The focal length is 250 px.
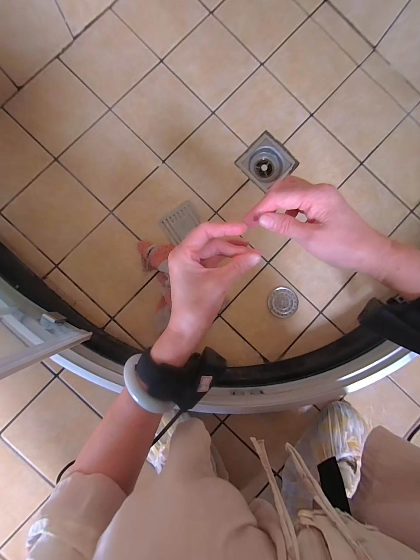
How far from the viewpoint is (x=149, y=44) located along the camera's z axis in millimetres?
512

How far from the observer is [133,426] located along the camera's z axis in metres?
0.248

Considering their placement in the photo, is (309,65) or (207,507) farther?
(309,65)

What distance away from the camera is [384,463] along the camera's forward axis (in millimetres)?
326

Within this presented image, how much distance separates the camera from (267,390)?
0.431 m

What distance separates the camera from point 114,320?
1.617 ft

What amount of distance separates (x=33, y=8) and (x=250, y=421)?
845 mm

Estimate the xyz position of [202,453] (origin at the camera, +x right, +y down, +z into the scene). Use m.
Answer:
(-0.008, 0.190, 0.274)

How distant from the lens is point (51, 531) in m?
0.205

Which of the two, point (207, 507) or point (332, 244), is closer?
point (207, 507)

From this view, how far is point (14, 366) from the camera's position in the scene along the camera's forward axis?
24.0cm

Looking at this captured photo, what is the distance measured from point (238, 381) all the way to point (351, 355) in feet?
0.698

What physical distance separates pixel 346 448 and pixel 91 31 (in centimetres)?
93.7

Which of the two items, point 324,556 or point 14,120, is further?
point 14,120

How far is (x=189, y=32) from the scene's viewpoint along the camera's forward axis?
0.519m

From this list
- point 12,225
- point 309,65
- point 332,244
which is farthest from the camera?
point 309,65

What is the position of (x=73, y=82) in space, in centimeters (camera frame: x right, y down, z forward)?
(-27.0, -39.3, 49.5)

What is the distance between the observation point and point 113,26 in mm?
509

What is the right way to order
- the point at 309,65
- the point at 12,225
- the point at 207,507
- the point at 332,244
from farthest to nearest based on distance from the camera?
the point at 309,65 → the point at 12,225 → the point at 332,244 → the point at 207,507

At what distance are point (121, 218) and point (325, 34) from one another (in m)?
0.581

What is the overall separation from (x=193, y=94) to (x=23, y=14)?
0.301m

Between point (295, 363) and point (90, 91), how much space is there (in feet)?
2.217

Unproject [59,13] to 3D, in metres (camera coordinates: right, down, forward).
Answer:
(-0.272, -0.483, 0.453)
